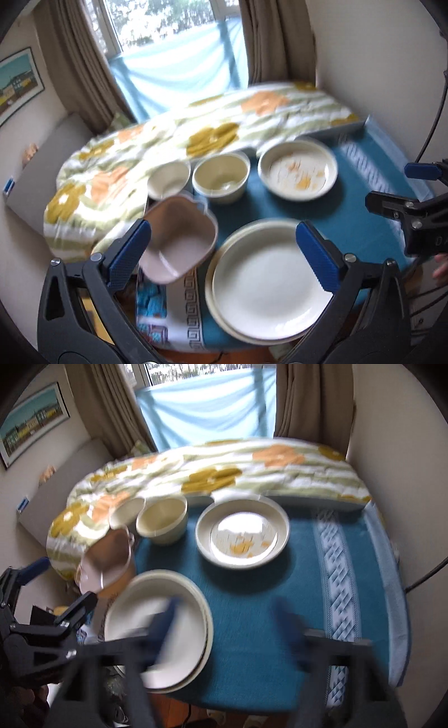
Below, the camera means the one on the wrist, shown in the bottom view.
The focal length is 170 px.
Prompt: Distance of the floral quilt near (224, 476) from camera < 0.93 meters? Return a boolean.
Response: true

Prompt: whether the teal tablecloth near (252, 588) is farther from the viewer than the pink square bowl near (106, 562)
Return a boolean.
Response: false

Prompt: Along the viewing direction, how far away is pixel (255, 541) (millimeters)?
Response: 293 millimeters

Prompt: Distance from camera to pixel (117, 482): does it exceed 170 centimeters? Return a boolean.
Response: false

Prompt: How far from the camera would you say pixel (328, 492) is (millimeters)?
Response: 575 millimeters

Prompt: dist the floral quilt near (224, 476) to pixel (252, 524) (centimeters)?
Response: 51 centimeters

